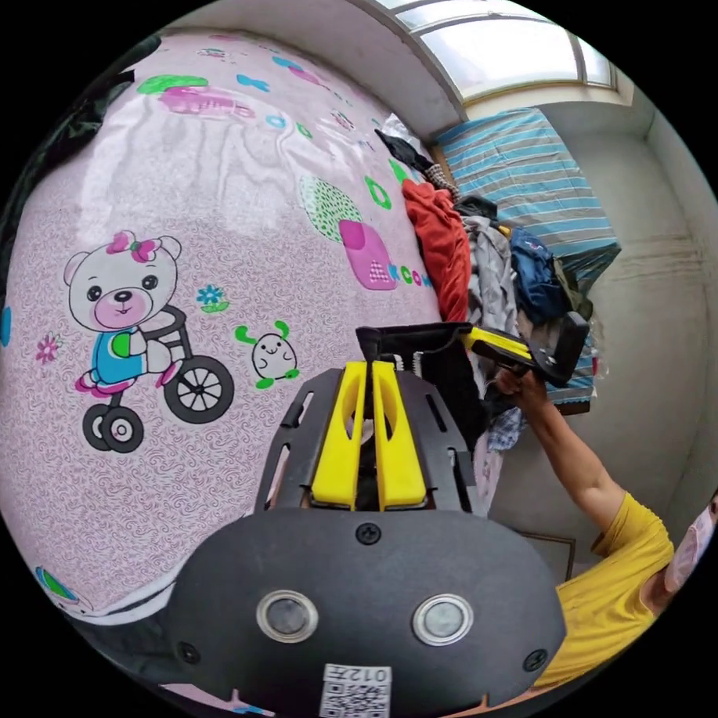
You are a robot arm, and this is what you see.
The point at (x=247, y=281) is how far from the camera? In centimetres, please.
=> 19.5
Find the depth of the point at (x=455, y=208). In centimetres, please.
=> 62.8
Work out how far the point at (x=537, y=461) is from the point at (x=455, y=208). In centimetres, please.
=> 229.0
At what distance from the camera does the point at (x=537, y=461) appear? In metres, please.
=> 1.582
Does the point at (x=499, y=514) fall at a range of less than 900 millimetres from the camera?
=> No
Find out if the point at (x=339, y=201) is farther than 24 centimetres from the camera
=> Yes
